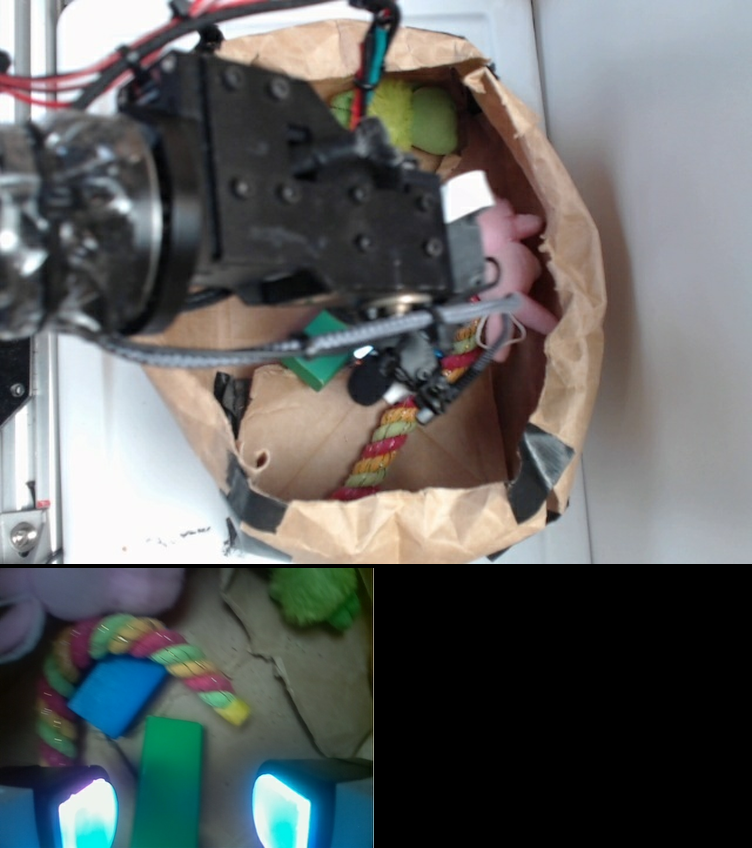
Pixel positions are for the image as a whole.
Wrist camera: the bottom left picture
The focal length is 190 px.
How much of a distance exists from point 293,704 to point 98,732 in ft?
0.416

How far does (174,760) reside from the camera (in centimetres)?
10.1

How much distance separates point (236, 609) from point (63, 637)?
0.098 metres

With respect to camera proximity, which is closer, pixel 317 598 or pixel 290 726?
pixel 317 598

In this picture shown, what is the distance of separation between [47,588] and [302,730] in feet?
0.521

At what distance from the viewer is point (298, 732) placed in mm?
125

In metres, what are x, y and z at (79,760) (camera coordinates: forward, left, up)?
(0.116, 0.060, -0.031)

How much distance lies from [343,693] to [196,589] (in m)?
0.121

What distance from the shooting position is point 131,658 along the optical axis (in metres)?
0.102

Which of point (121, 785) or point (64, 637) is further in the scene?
point (121, 785)

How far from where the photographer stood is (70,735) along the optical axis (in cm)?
10.3

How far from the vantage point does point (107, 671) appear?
10.0 cm

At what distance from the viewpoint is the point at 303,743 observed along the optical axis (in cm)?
12.5

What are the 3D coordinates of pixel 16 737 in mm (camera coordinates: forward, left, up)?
(111, 99, -16)

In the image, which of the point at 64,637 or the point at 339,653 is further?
the point at 339,653

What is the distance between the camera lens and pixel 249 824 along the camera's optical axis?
0.124m

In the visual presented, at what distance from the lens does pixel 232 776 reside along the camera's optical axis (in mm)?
126
